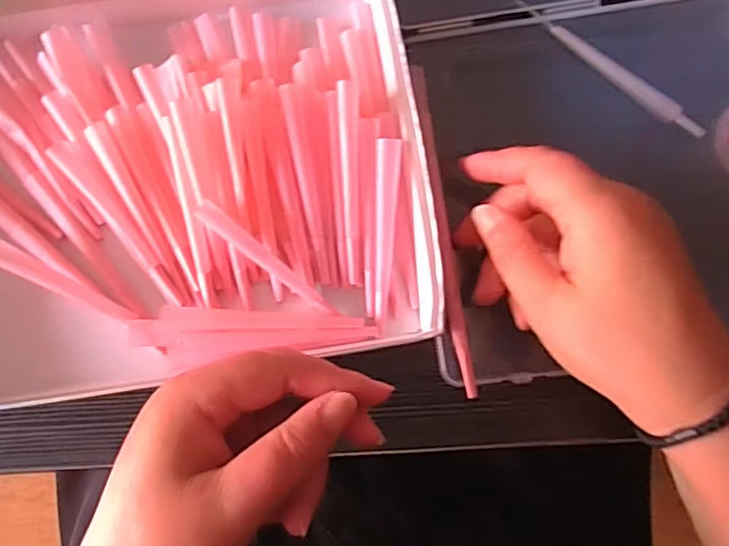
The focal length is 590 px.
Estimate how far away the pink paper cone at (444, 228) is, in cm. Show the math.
Endpoints: (414, 67), (469, 400)
True span ≈ 18.5 cm
Apparent span = √((469 − 414)² + (400 − 67)²) = 338 px
Distance from the camera = focal length × true span ÷ apparent span = 590 × 18.5 ÷ 338 = 32.3 cm
